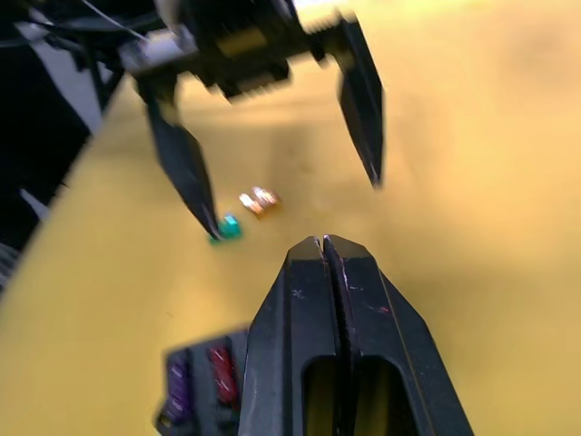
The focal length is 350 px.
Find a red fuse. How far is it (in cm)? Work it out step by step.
Pixel: (222, 367)
Edge pixels: (218, 348), (231, 406)
Apparent span = sqrt((231 - 218)^2 + (406 - 348)^2) = 59 px
Real span: about 2.0 cm
Distance = focal length * real span / apparent span = 350 * 2.0 / 59 = 11.9 cm
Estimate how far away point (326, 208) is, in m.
0.201
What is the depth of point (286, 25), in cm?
15.0
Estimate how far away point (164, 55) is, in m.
0.151
